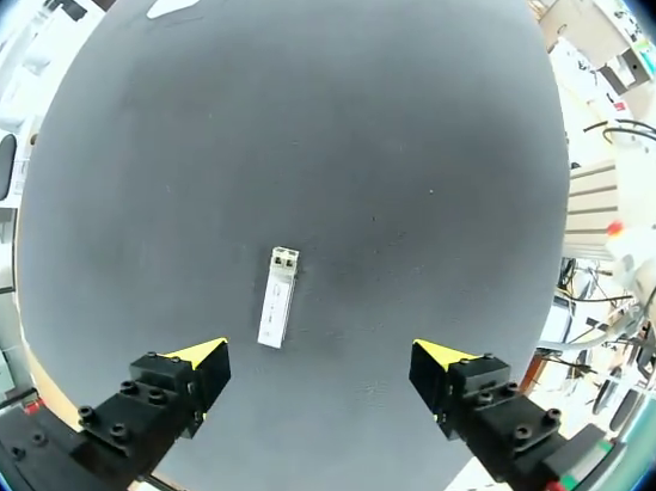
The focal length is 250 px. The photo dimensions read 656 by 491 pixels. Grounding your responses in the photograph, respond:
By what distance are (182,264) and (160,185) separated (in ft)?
0.189

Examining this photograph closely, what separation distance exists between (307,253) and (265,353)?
0.213ft

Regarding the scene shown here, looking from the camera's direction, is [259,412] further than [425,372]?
Yes

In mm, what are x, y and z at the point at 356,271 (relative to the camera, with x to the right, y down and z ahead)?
(16, 14, 136)

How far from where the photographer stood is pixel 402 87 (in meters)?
0.135

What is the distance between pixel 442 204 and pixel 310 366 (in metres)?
0.122

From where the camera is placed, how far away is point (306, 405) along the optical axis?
0.136 meters

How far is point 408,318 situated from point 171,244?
153 mm

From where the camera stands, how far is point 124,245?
142 millimetres

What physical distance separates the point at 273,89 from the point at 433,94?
0.105m

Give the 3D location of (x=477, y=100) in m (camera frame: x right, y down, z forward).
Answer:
(0.106, -0.102, 0.132)

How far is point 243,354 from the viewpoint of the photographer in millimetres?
138

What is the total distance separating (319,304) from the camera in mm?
136

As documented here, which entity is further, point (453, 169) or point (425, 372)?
point (453, 169)

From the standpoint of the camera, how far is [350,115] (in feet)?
0.446

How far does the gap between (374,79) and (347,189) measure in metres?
0.079

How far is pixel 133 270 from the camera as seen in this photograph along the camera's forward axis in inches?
5.57

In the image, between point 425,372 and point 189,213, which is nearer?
point 425,372

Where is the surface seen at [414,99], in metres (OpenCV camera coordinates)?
(0.055, -0.093, 0.134)

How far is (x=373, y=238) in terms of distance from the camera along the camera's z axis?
0.135 m

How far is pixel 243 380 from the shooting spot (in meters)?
0.138
